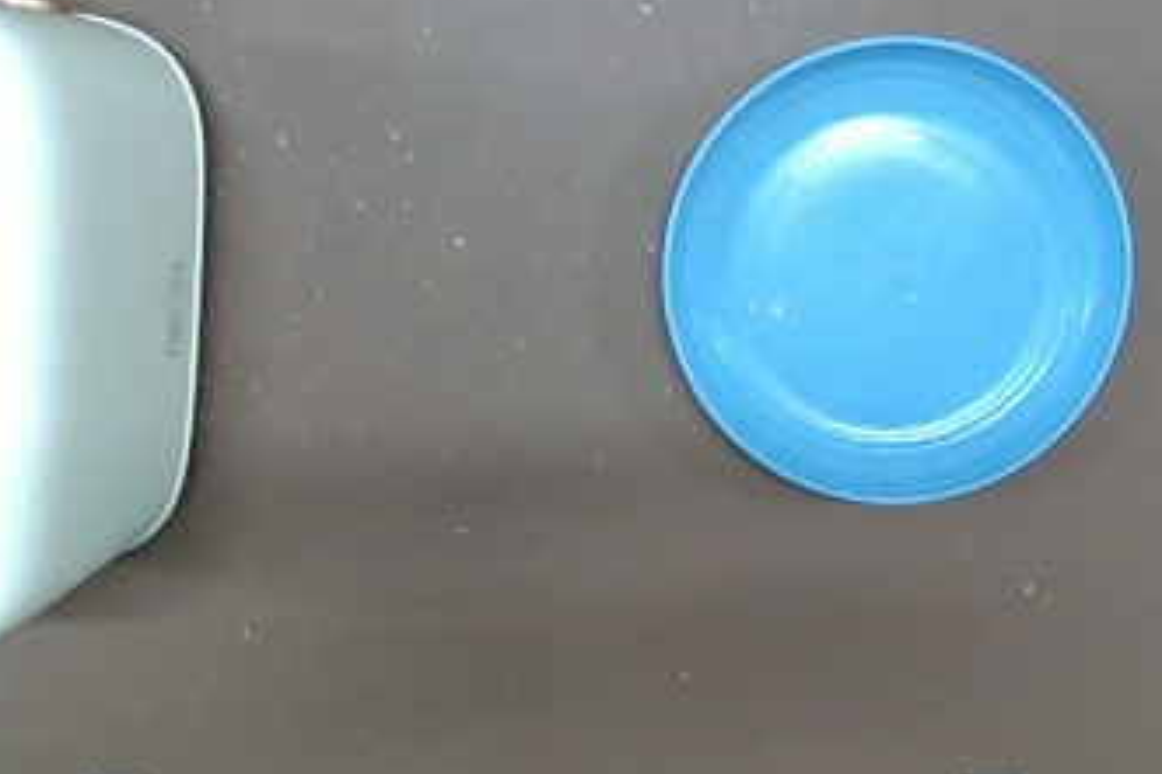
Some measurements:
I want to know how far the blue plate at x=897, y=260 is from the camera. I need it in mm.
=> Looks like 590 mm.
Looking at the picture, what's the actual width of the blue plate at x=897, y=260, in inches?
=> 7.8 in wide.
